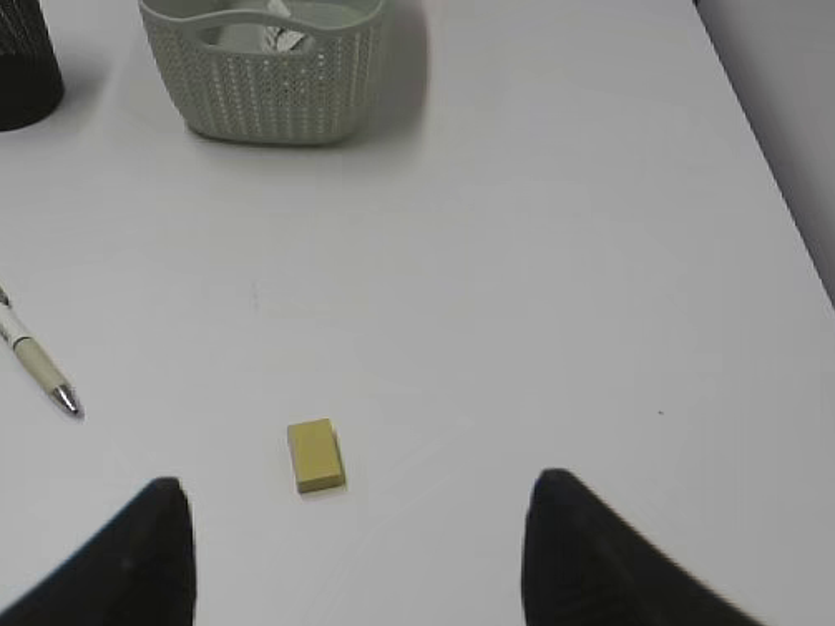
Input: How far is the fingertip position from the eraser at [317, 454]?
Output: 10.1 inches
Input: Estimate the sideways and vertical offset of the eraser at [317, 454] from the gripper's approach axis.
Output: 0.7 inches left; 4.7 inches down
